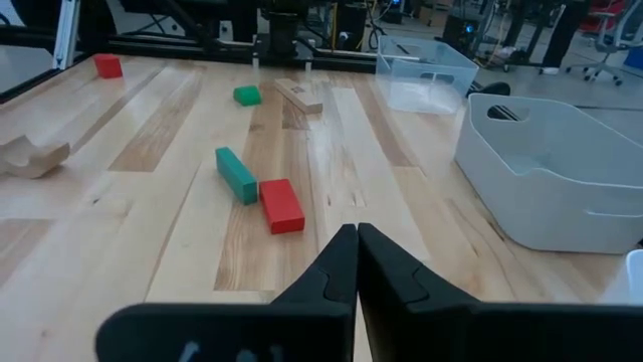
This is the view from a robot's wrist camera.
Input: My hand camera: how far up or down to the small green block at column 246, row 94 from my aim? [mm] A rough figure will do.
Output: up 8
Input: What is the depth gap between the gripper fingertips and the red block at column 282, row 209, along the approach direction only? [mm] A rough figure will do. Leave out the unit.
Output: 167
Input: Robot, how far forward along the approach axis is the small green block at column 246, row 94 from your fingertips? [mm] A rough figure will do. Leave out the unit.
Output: 420
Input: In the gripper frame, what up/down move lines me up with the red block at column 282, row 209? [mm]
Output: down 69
